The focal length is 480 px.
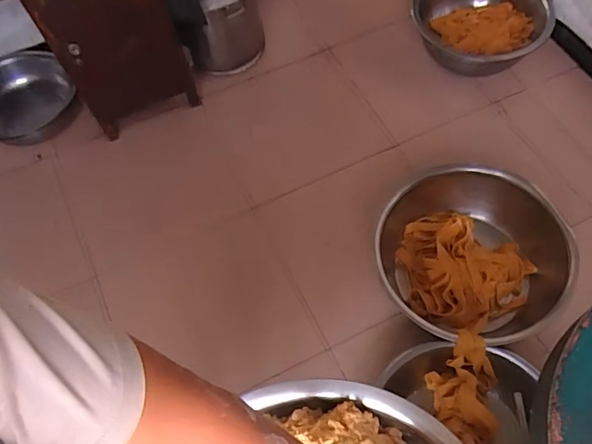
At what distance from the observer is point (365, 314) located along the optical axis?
1.735 metres

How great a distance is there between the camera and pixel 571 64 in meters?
1.933

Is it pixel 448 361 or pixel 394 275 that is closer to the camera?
pixel 448 361

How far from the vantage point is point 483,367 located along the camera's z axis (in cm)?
129.7

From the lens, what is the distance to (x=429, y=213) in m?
1.617

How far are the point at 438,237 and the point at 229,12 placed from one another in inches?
46.32

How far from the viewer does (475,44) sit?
6.861ft

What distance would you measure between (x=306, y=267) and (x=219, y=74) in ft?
3.080

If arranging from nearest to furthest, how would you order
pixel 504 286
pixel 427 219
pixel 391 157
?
1. pixel 504 286
2. pixel 427 219
3. pixel 391 157

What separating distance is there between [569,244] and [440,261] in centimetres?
44.0

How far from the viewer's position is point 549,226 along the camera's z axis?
1539 millimetres

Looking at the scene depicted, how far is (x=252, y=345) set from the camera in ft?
6.336

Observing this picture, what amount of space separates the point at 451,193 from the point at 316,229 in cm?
52.6

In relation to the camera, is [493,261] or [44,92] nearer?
[493,261]

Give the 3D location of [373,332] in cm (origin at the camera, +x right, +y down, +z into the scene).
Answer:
(25.0, 35.1, 148.8)

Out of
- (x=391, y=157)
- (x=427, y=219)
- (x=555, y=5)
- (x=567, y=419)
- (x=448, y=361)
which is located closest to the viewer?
(x=567, y=419)

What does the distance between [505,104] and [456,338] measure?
3.691 ft

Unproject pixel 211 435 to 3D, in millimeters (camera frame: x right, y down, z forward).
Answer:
(-59, 152, 334)

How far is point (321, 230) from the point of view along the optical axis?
184.2 cm

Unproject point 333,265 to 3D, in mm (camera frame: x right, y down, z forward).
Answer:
(151, 168, 1820)

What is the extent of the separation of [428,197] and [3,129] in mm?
1636

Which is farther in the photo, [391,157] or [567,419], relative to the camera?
[391,157]

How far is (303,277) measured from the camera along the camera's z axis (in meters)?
1.890
